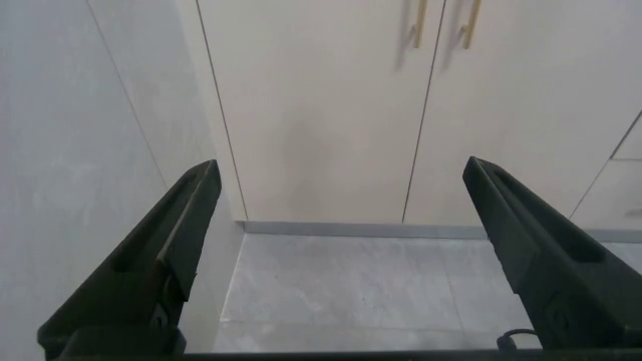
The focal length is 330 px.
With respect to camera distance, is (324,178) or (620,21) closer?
(620,21)

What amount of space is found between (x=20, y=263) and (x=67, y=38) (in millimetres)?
244

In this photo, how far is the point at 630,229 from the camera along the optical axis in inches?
34.02

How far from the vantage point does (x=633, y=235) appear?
0.910m

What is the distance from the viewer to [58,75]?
35.3 centimetres

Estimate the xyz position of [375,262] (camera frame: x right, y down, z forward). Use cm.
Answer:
(15.2, 21.1, 88.7)

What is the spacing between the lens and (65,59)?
14.17 inches

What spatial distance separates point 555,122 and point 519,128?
0.069m

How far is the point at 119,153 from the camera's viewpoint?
17.50 inches

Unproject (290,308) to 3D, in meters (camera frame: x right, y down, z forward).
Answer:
(-0.071, 0.302, 0.797)

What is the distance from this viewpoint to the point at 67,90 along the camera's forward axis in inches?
14.33

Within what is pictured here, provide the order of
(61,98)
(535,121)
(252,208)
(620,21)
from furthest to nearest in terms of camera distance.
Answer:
(252,208)
(535,121)
(620,21)
(61,98)

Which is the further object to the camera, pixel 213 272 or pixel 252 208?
pixel 252 208

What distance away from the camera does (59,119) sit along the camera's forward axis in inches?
13.99

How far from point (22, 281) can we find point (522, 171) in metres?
0.881

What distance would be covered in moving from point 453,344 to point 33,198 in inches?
31.31

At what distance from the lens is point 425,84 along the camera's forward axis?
2.040ft
